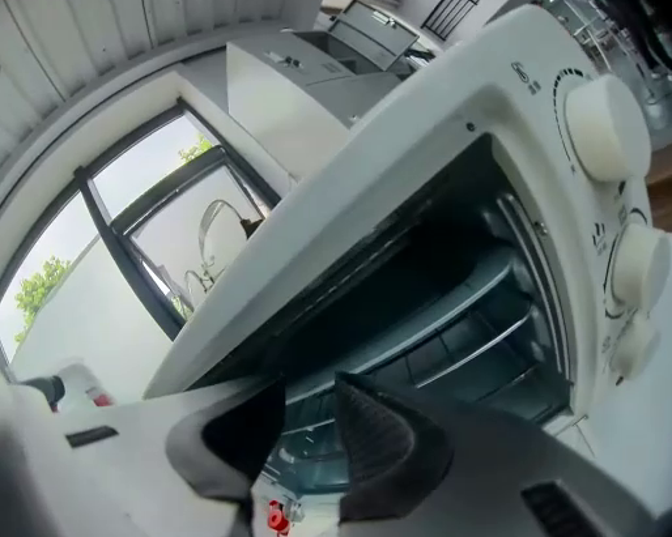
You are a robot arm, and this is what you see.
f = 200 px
Say the depth of the surface at (331,235). Answer in m. Leave out the unit.
Answer:
0.071
Which is further into the scene, the surface at (188,362) or the surface at (229,405)?
Answer:
surface at (188,362)
distance the surface at (288,258) and the surface at (277,149)
Answer in m. Leave out the unit.
Answer:
0.953
Which is farther out, the surface at (283,256) or the surface at (343,131)?
Answer:
surface at (343,131)
From the camera, how far is the surface at (288,258) in m? Leave out the unit.
Answer:
0.063
I'd like the distance from the camera to the surface at (277,149). Answer in m. Leave out the unit.
Answer:
0.806
